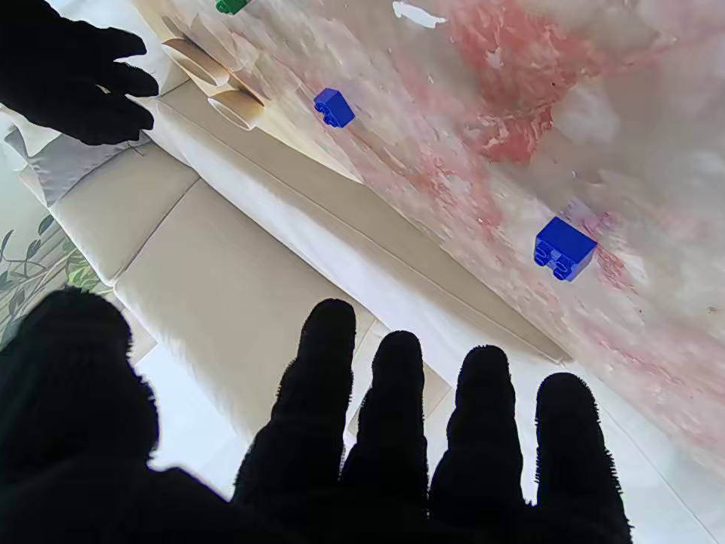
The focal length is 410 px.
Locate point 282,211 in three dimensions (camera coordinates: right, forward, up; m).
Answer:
(-0.116, 0.595, 0.088)

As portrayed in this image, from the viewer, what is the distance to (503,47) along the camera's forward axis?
194mm

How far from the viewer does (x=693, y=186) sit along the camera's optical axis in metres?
0.170

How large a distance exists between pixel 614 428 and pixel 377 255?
0.321 m

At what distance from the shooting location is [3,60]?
0.790ft

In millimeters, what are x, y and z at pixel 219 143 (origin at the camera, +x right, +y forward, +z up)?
(-225, 651, 202)

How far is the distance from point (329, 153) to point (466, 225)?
0.826 feet

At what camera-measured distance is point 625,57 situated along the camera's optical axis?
153mm

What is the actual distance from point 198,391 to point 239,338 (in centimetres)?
9.4

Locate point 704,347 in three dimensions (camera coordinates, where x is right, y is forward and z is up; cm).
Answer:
(20.5, 24.5, -4.6)

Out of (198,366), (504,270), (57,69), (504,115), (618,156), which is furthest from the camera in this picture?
(198,366)

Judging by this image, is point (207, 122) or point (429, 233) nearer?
point (429, 233)

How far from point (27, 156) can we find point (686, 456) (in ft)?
3.398

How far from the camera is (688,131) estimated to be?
0.155 meters

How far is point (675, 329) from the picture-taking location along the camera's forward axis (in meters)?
0.256

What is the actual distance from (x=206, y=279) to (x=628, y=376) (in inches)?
21.21

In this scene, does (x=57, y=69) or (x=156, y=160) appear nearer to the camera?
(x=57, y=69)

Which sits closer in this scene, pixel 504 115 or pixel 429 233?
pixel 504 115

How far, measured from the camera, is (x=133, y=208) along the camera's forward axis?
0.686 meters

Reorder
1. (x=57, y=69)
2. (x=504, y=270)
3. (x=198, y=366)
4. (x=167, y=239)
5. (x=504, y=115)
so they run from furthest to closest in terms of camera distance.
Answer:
1. (x=167, y=239)
2. (x=198, y=366)
3. (x=504, y=270)
4. (x=57, y=69)
5. (x=504, y=115)

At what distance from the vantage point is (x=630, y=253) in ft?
0.770

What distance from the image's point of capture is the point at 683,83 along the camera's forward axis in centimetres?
14.3

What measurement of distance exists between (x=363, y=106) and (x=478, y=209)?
135 millimetres
